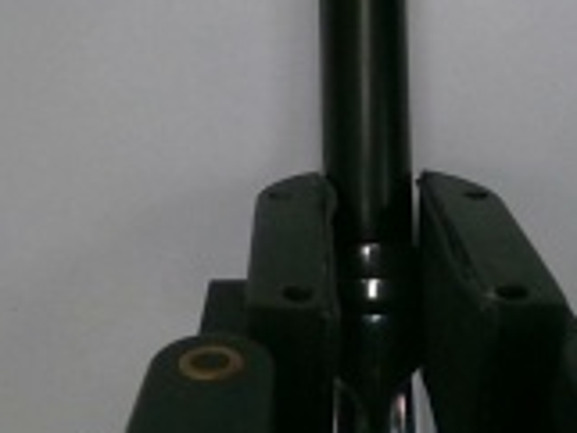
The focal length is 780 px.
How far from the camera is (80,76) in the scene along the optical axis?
11.2 centimetres

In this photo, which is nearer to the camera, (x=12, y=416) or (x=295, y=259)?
(x=295, y=259)

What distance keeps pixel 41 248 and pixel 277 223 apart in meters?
0.044

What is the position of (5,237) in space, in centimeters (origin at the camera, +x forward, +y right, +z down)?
(11.2, -4.1, 0.3)

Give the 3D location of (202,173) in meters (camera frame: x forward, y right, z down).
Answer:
(0.112, -0.012, -0.006)

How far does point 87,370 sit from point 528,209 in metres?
0.067

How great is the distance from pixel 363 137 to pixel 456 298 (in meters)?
0.022

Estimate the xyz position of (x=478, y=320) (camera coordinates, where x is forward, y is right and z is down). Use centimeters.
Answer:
(7.2, 1.8, 1.0)

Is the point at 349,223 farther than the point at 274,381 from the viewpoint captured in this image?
Yes

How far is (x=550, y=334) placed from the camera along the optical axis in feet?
0.234

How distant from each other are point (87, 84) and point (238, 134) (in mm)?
23

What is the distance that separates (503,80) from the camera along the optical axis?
112 millimetres

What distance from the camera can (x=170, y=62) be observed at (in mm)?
112

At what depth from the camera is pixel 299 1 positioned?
113 mm

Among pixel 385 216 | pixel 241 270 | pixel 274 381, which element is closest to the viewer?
pixel 274 381

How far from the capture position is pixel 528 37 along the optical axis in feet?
0.369

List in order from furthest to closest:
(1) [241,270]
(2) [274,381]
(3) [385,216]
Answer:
(1) [241,270] → (3) [385,216] → (2) [274,381]

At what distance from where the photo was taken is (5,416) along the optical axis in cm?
11.1

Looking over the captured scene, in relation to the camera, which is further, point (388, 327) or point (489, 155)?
point (489, 155)

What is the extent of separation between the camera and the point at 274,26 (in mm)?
113

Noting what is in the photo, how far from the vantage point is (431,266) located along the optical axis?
8.6 cm

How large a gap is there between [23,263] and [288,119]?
0.142ft
